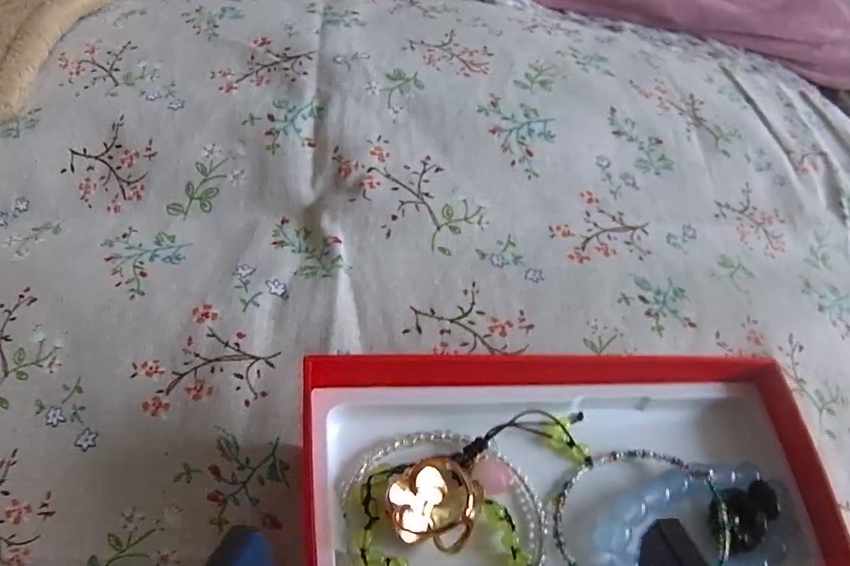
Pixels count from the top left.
To fit around the charm near column 434, row 500, the fingers should spread 0.028 m.
The range from the camera to the charm near column 434, row 500 is 0.177 m.
Seen from the camera, the flowery bedspread near column 55, row 328 lies at a depth of 0.223 m.
